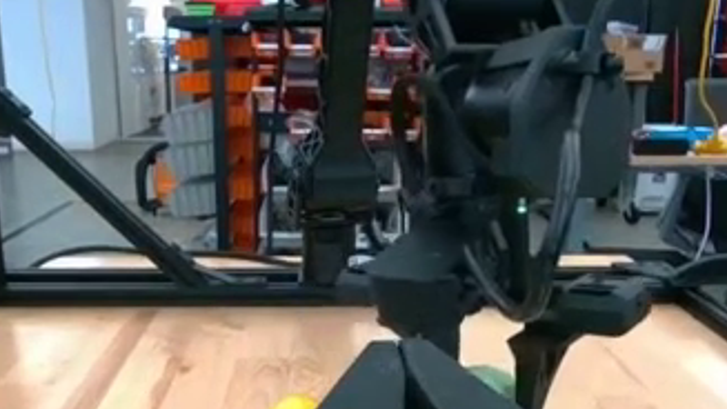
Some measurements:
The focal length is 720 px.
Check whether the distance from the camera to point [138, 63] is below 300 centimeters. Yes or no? no
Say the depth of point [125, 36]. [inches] 188.2 inches
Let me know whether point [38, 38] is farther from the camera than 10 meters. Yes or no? no
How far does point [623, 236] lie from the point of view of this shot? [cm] 343.7 centimeters
